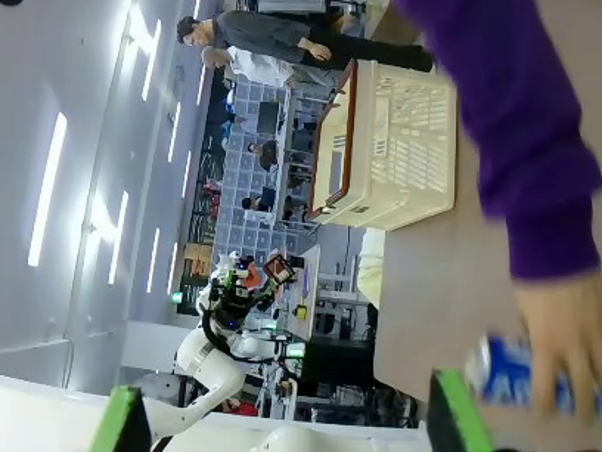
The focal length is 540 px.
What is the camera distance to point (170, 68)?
17.605ft

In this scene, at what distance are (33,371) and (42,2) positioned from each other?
7.822 feet

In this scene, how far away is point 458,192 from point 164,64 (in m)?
4.837

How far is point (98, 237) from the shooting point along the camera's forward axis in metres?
4.215

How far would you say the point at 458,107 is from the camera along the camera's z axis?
3.055ft

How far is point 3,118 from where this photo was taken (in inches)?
99.02

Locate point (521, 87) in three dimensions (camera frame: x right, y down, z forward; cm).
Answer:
(15.2, -9.3, 33.7)

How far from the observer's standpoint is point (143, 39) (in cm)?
452.2

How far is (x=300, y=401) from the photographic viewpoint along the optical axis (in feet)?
11.631

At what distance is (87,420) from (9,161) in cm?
160.8

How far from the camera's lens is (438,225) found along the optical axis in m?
0.968

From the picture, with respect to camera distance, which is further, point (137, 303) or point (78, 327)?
point (137, 303)

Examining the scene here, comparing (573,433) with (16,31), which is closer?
(573,433)

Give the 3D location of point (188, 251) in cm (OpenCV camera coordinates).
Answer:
(-119.9, 27.7, 560.9)

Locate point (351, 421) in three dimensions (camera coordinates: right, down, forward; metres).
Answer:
(0.361, 1.322, 3.462)

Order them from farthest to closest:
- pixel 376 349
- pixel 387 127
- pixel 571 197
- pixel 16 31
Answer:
pixel 16 31 > pixel 376 349 > pixel 387 127 > pixel 571 197

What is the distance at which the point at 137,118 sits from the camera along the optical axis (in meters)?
4.740

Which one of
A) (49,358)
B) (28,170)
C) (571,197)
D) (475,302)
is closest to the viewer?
(571,197)

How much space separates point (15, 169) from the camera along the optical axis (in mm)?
2738

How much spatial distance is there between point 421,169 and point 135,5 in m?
4.112

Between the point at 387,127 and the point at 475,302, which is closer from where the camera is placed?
the point at 475,302

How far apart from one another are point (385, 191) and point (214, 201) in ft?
16.231

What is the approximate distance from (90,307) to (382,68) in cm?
394.2
